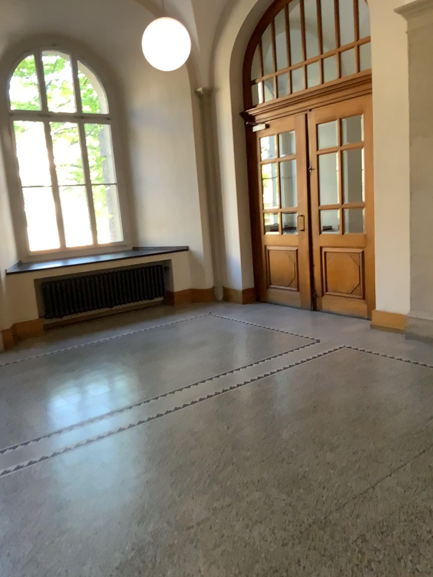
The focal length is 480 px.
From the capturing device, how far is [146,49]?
187 inches

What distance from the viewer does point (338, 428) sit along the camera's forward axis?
325cm

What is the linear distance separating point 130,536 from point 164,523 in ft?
0.58

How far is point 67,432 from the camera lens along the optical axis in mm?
3471

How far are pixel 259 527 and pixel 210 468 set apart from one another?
61cm

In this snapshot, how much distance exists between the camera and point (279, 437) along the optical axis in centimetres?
319

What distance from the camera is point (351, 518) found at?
2.34 m

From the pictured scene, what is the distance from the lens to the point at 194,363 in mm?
4820

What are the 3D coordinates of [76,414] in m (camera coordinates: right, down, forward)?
(-1.09, 1.04, 3.77)

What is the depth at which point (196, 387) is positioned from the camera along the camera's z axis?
13.7 ft

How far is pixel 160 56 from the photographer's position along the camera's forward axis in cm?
475

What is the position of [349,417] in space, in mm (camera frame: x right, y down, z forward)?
(950, 956, 3400)

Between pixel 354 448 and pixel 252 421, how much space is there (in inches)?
30.1

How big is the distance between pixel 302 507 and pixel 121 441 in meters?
1.37

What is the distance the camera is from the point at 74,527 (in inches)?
95.6

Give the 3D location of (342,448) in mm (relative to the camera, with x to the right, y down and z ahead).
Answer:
(792, 1035, 2984)
